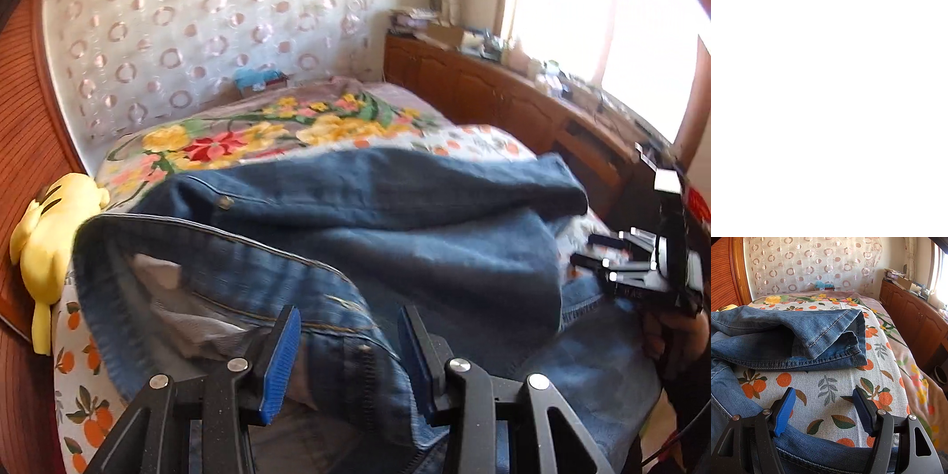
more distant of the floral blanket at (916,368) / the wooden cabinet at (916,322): the wooden cabinet
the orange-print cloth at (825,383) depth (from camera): 132 mm
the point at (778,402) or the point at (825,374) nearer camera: the point at (778,402)
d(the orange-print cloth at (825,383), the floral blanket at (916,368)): 590 mm
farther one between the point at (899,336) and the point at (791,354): the point at (899,336)
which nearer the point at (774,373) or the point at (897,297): the point at (774,373)
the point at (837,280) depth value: 1587 mm
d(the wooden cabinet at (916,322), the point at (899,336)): 604 mm
